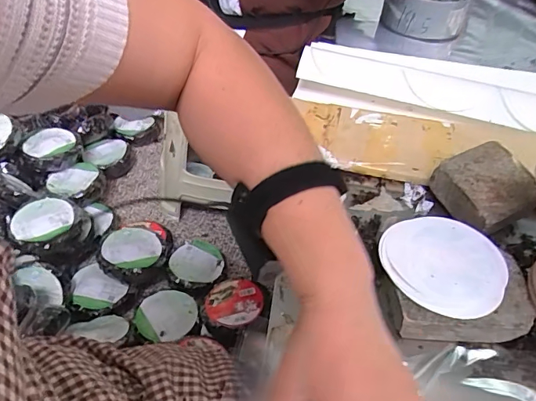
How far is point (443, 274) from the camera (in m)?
0.506
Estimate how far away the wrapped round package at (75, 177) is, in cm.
137.6
